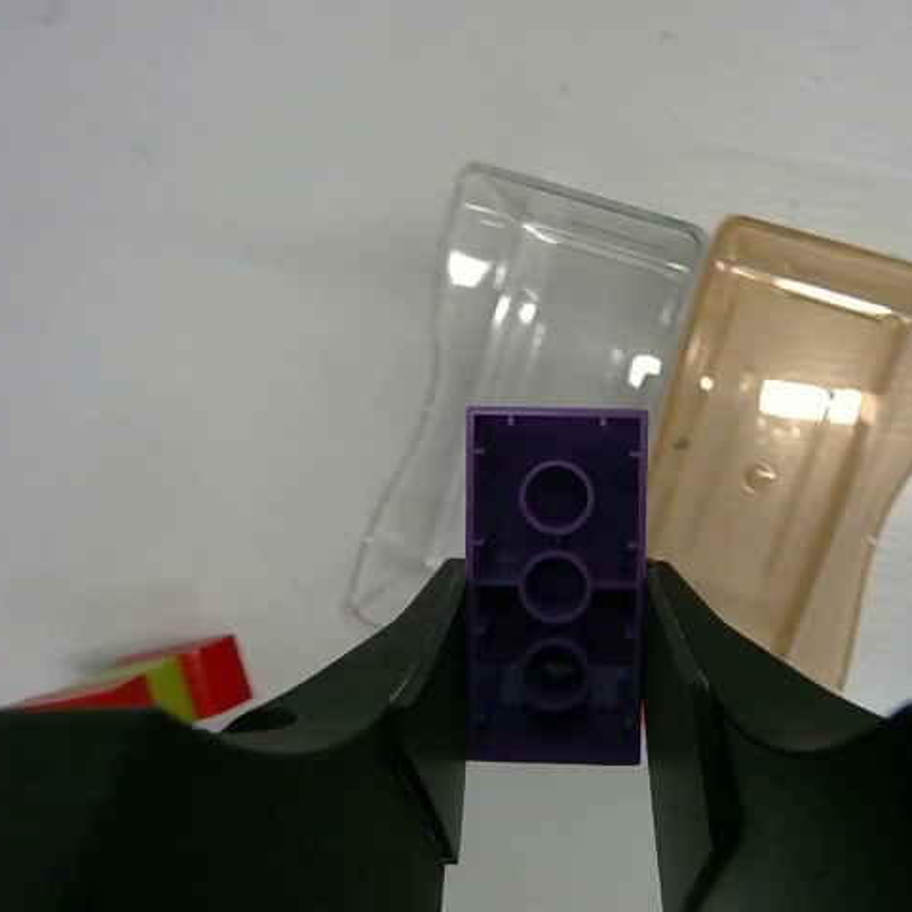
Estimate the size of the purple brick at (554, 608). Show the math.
Actual size ≈ 6.1 cm
Opposite edges: (552, 760), (558, 409)
Size in the image = √((558 − 552)² + (760 − 409)²) = 351 px
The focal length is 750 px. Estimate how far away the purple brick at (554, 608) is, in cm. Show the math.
Distance = focal length × actual size ÷ size in the image = 750 × 6.1 ÷ 351 = 13.0 cm
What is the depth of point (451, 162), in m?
0.29
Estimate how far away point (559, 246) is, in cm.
29.1
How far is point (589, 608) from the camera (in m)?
0.13
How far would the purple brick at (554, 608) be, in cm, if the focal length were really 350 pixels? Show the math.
Distance = focal length × actual size ÷ size in the image = 350 × 6.1 ÷ 351 = 6.1 cm
